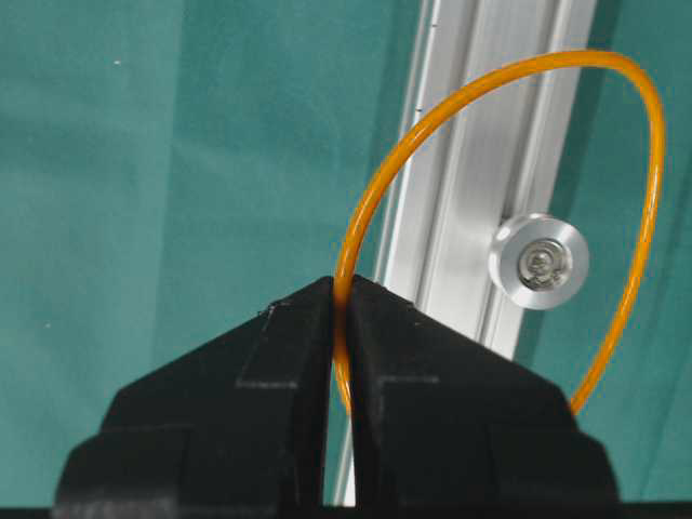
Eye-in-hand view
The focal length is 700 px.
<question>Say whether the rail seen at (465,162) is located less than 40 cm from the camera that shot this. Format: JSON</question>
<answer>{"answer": true}</answer>
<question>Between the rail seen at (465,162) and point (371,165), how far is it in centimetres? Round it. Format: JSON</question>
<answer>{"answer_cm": 4}</answer>
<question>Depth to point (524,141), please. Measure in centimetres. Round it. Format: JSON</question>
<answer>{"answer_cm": 28}</answer>
